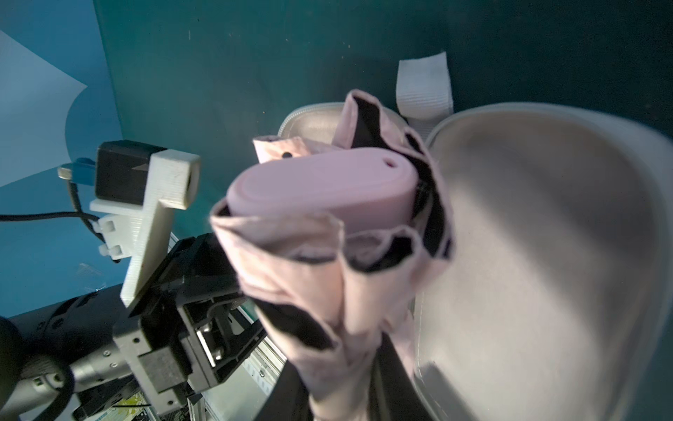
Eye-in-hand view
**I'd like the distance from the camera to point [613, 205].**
around 0.095 meters

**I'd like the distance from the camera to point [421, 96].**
around 0.122 meters

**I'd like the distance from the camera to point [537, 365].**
around 0.130 meters

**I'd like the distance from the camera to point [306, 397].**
around 0.063 meters

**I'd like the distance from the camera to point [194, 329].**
around 0.132 meters

